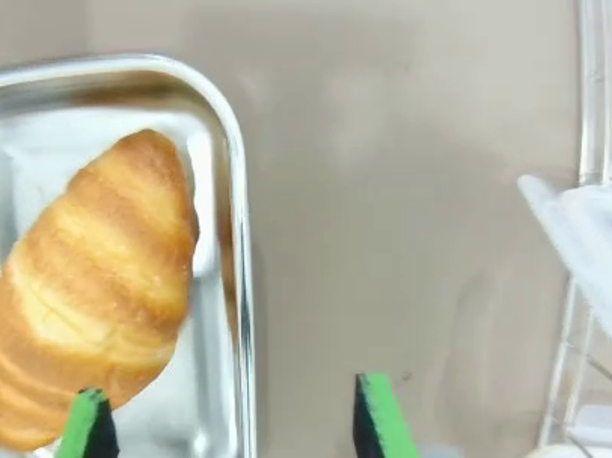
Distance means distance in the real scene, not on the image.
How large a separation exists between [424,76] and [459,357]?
11.6cm

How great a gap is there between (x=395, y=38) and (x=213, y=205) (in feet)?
0.316

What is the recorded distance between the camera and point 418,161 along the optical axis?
8.26 inches

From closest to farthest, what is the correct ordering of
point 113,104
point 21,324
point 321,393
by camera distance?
1. point 21,324
2. point 113,104
3. point 321,393

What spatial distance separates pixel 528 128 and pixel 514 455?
5.85 inches

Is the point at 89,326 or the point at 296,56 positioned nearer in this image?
the point at 89,326

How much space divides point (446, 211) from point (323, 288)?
58 millimetres

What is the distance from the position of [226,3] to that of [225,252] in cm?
9.8

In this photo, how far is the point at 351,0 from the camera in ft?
0.656

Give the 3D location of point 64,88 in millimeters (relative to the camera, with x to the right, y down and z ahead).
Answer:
(-95, -58, 199)

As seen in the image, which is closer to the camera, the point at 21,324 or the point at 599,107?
the point at 21,324

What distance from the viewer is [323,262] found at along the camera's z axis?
0.216 metres

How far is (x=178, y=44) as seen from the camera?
7.93 inches

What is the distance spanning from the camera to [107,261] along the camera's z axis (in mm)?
160

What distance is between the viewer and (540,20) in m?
0.201

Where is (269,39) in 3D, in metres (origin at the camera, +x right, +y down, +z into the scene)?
(-0.013, -0.073, 0.202)

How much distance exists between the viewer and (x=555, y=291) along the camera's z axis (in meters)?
0.220

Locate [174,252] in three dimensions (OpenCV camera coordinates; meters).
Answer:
(-0.042, 0.007, 0.172)

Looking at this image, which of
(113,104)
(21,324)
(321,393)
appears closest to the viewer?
(21,324)

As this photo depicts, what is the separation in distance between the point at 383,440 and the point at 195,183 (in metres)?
0.132

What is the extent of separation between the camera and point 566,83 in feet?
0.674

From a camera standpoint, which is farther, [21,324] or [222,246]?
[222,246]

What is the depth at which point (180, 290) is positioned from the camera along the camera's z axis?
17.8 cm
